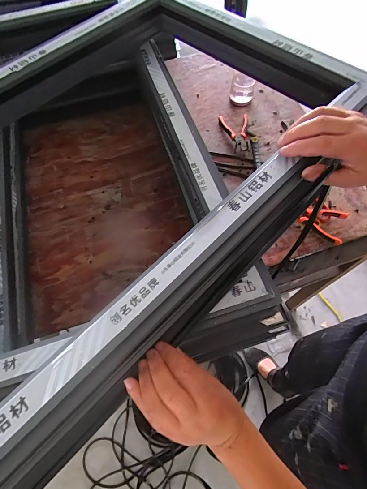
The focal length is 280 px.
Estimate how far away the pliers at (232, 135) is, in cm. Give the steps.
Edges: (245, 114), (245, 151)
True size across the line of sight ≈ 11.9 cm
Size in pixels = 151 - 114 = 37 px
Distance = focal length × true size / size in pixels = 280 × 11.9 / 37 = 90.1 cm
